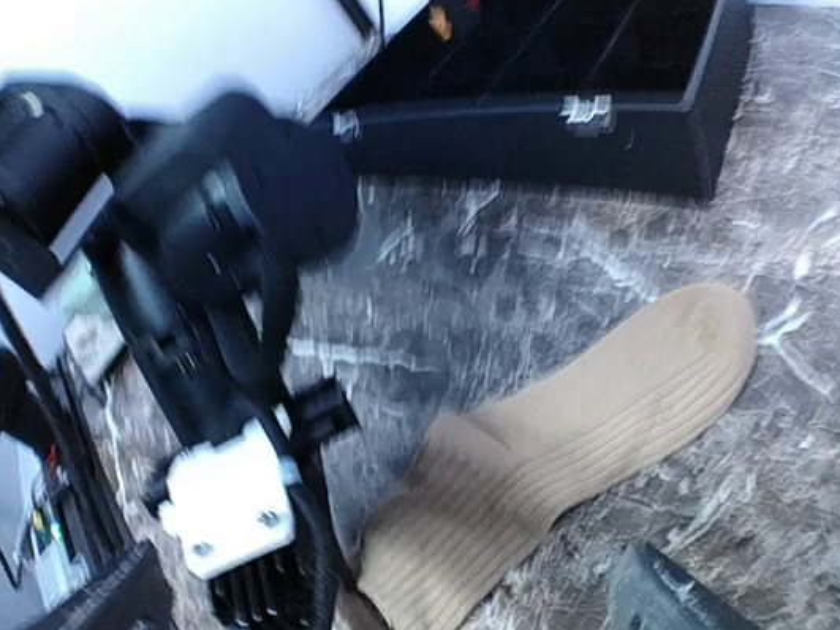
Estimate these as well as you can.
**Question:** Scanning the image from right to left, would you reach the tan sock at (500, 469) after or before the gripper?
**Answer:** Before.

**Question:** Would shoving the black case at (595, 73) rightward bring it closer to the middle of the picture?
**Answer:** No.

